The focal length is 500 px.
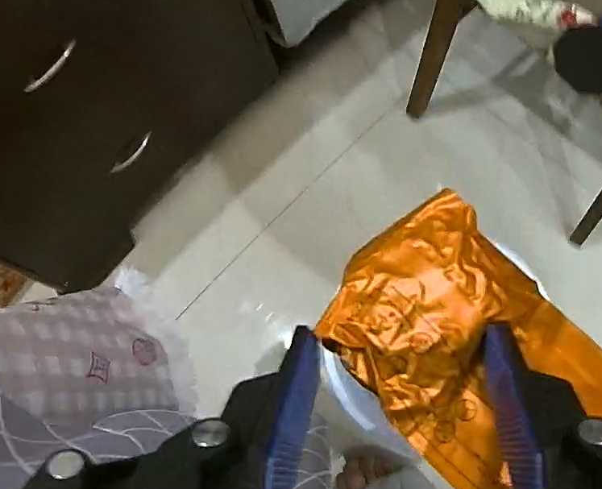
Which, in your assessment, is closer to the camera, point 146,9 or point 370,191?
point 146,9

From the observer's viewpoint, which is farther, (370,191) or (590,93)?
(370,191)

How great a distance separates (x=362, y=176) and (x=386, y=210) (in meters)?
0.077

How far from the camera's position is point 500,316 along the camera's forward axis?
0.116 m

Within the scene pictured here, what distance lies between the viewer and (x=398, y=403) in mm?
111

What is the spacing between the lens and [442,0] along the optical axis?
59.6 cm

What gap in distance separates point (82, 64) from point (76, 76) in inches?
0.68

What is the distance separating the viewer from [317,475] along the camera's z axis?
0.822 feet

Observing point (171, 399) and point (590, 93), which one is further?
point (171, 399)

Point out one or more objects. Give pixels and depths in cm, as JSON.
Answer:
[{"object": "crumpled orange foil wrapper", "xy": [425, 311], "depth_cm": 11.2}]

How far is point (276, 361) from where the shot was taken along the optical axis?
788 mm

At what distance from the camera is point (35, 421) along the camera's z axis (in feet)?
0.776

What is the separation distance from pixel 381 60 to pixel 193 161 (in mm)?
412

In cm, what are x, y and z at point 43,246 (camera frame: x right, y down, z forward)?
(-43.3, 0.9, 75.0)

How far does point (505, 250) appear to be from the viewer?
75.2 cm

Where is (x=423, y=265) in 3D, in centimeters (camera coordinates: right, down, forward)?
(3.0, 0.5, 11.8)

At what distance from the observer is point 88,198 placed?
0.755 metres

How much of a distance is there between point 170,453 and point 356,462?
652mm
